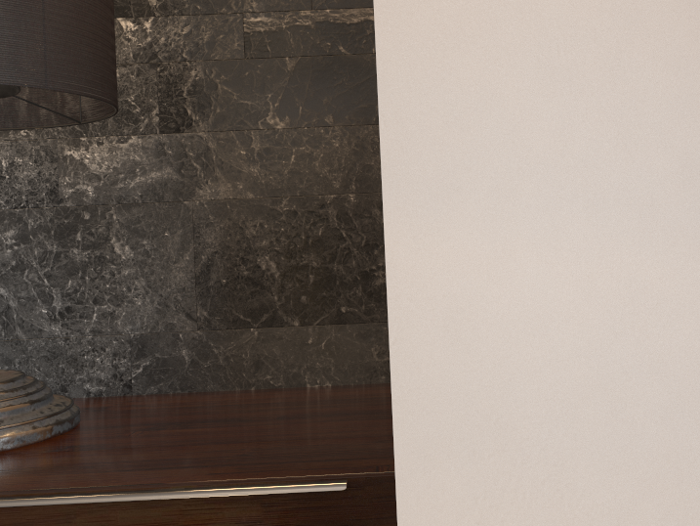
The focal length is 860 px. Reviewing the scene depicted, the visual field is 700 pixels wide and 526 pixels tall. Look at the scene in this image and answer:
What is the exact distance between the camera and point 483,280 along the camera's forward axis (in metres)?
0.89

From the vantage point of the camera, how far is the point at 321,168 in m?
1.85

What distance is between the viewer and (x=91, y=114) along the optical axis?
1.79 metres

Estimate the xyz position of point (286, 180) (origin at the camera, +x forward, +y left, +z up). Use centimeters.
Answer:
(186, 14, 18)

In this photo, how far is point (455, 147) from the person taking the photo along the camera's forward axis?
2.90 ft

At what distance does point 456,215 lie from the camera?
2.91 feet

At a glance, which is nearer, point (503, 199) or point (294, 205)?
point (503, 199)

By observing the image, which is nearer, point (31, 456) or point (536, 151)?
point (536, 151)

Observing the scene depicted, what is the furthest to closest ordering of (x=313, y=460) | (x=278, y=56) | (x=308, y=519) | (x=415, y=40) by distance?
(x=278, y=56), (x=313, y=460), (x=308, y=519), (x=415, y=40)

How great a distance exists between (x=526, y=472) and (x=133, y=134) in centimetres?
128

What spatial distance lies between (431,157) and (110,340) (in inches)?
47.4

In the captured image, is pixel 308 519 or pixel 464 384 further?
pixel 308 519

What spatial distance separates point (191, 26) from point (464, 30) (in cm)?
112

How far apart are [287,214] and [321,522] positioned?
2.73 feet

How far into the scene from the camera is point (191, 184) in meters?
1.87

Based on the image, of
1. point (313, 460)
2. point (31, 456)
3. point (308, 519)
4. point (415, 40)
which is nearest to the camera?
point (415, 40)

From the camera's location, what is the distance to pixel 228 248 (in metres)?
1.87

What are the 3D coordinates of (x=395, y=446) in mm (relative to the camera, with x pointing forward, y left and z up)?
(892, -48, -188)

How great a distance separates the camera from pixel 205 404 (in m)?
1.74

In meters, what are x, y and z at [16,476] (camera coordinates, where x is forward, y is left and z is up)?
(1.28, 0.47, -0.30)

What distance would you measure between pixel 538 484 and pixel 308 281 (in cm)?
103

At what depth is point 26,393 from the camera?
1539 mm

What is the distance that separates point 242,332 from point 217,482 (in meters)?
0.71
